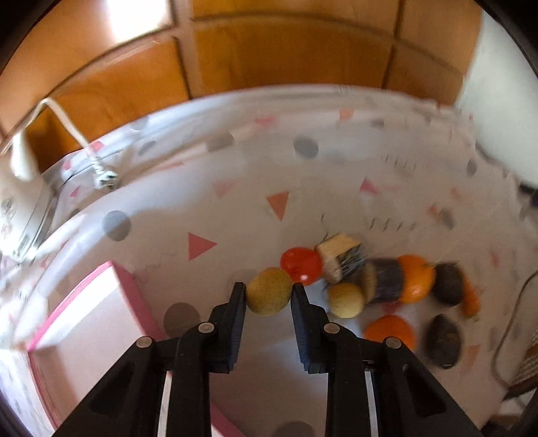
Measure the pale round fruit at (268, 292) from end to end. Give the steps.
Actual span ≈ 3.0 cm
Edge pixels: (251, 310), (287, 274)
Span in the image = √((287 - 251)² + (310 - 274)²) = 51 px
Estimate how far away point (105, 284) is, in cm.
12.5
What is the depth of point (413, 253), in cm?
16.6
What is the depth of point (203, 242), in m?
0.169
